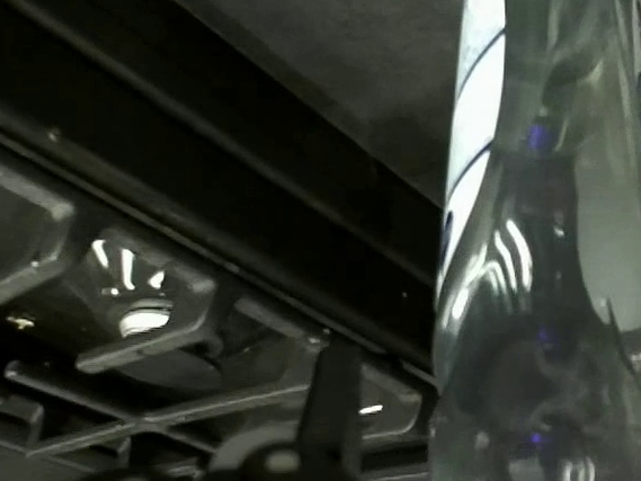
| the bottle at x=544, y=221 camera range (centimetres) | 18.6 |
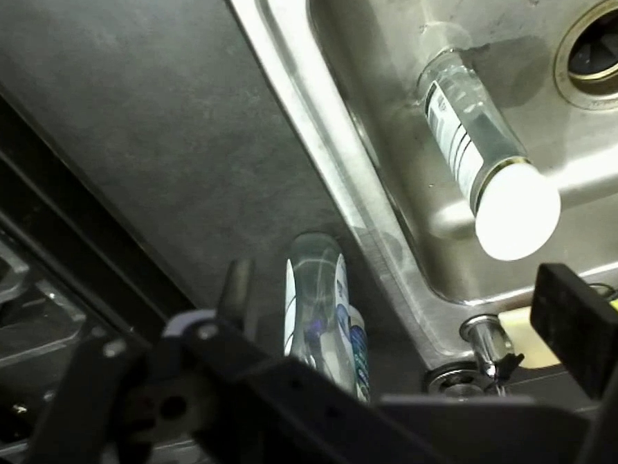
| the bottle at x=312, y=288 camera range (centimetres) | 41.3 |
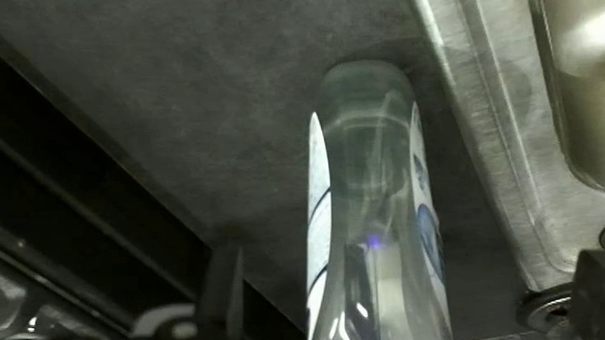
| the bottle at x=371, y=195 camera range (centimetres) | 23.7 |
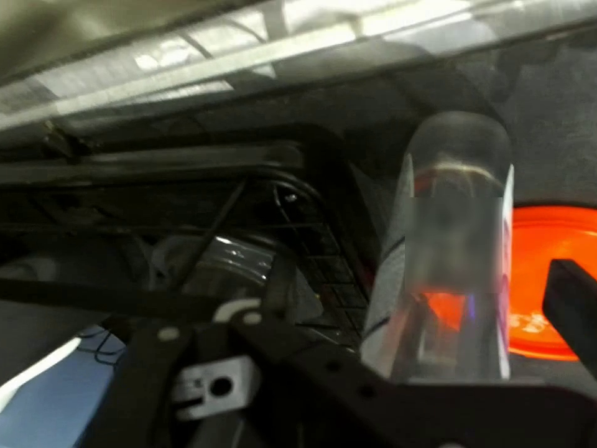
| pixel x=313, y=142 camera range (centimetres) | 23.6 |
